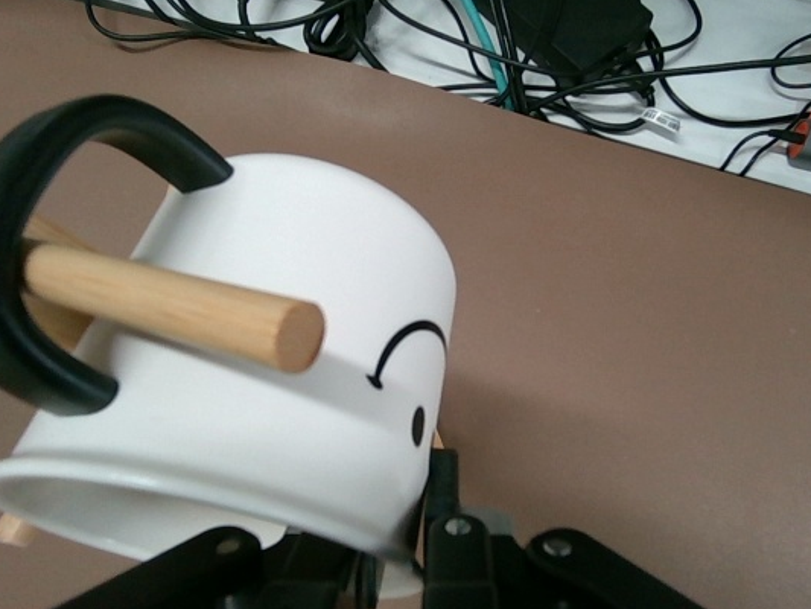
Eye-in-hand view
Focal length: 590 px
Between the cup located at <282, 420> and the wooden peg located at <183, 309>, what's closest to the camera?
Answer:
the wooden peg
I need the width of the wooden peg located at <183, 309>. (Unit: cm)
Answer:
about 1.1 cm
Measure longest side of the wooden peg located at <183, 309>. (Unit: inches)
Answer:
about 1.9 in
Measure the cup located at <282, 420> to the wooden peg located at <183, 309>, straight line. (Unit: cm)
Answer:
about 3.2 cm
